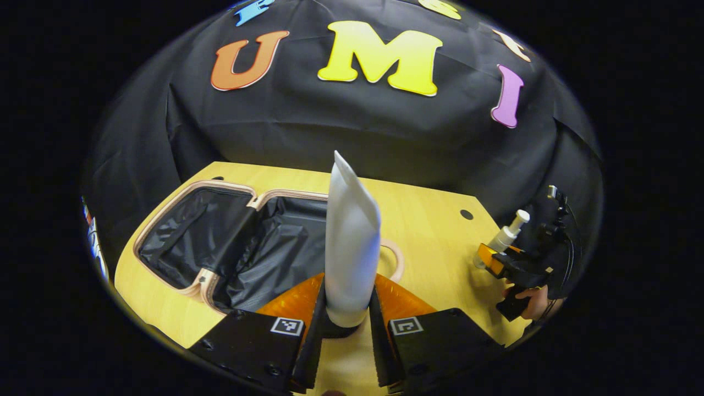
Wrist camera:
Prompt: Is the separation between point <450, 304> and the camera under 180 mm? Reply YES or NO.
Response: NO

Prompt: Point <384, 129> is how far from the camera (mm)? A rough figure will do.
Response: 477

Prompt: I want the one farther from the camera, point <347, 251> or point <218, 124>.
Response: point <218, 124>

